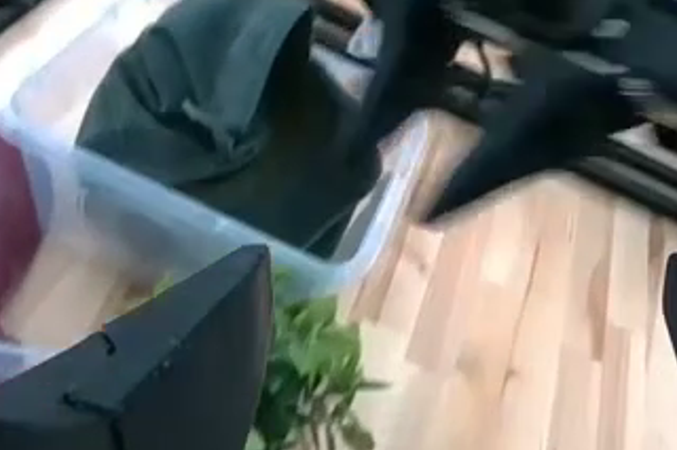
* **the green hat at <210, 91> sideways distance from gripper:** 155 millimetres left
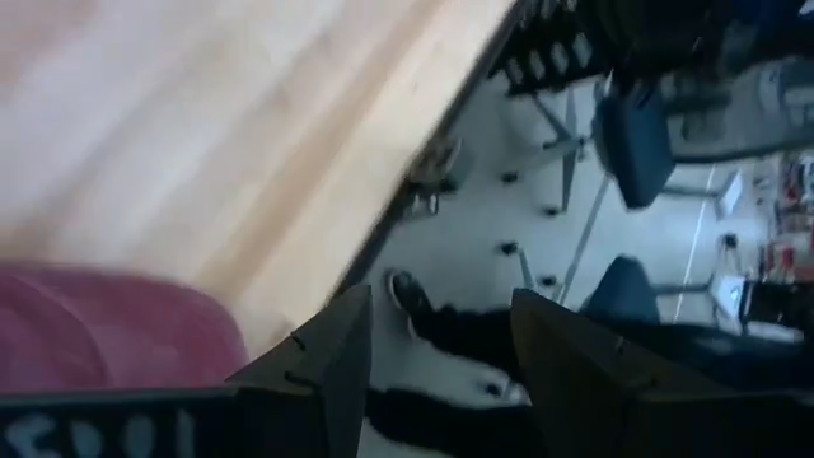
* **the maroon hat at <115, 323> sideways distance from gripper:** 171 millimetres left
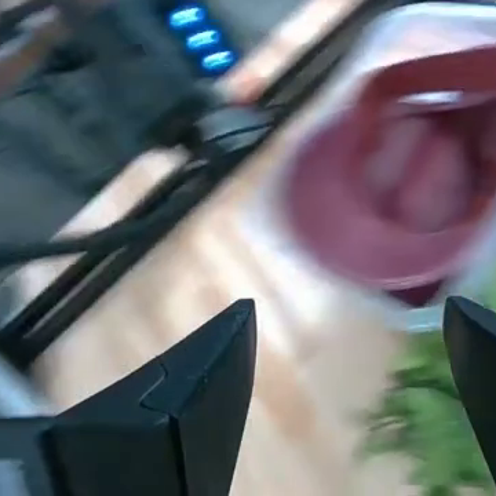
* **the maroon hat at <415, 181> sideways distance from gripper:** 68 millimetres right
